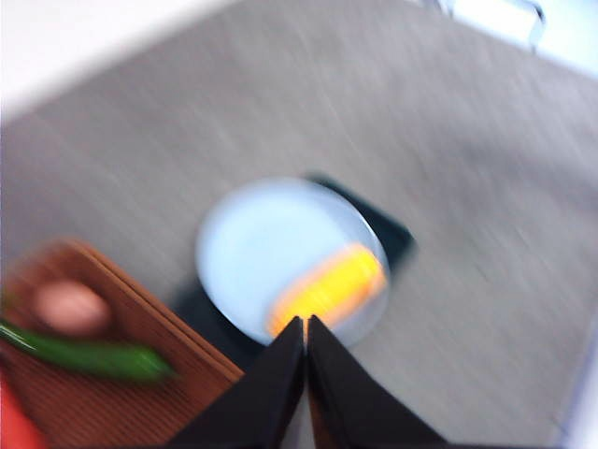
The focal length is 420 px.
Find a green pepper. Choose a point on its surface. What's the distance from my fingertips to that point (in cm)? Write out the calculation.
Where the fingertips would meet: pixel (309, 327), depth ≈ 12.3 cm
Green pepper: pixel (127, 362), depth ≈ 37.6 cm
Ahead = object depth - fingertip depth = 37.6 - 12.3 = 25.3 cm
Right of the fingertips ≈ -15.8 cm
Down from the fingertips ≈ 9.1 cm
Total distance = √(ahead² + right² + down²) = √(25.3² + (-15.8)² + 9.1²) = 31.2 cm
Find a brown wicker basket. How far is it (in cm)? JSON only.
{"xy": [79, 411], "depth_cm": 38.0}
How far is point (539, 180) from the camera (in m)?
0.61
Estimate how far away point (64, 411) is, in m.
0.38
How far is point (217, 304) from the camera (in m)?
0.44
